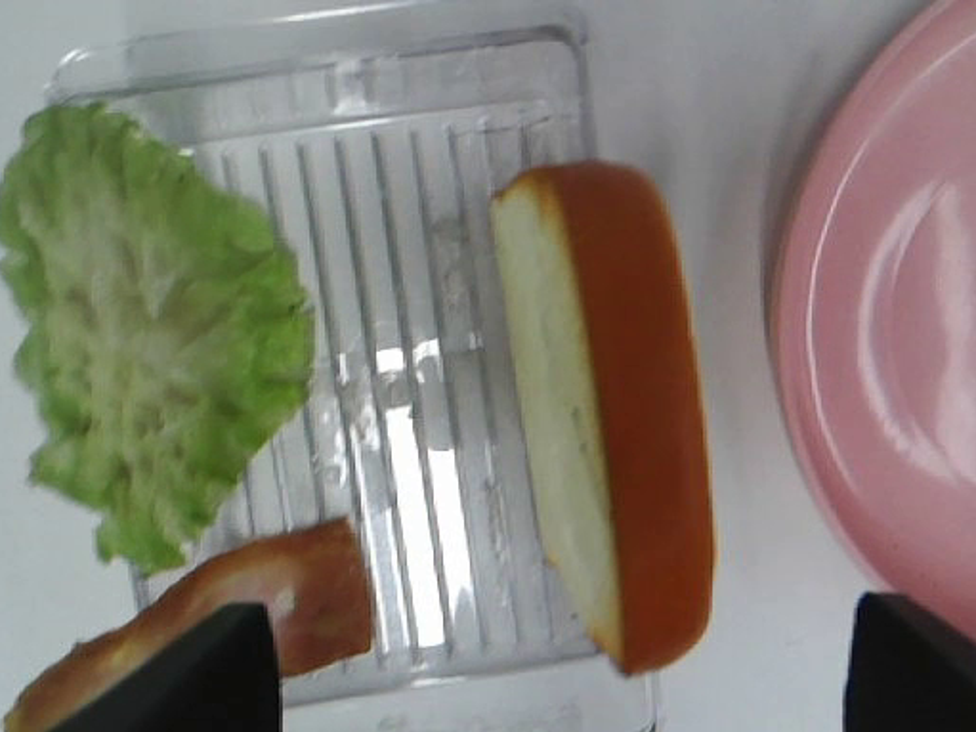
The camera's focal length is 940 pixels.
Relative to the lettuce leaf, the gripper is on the right.
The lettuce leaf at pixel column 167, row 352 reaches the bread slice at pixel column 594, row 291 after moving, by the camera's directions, 4.5 inches right, 0.1 inches up and 4.2 inches back.
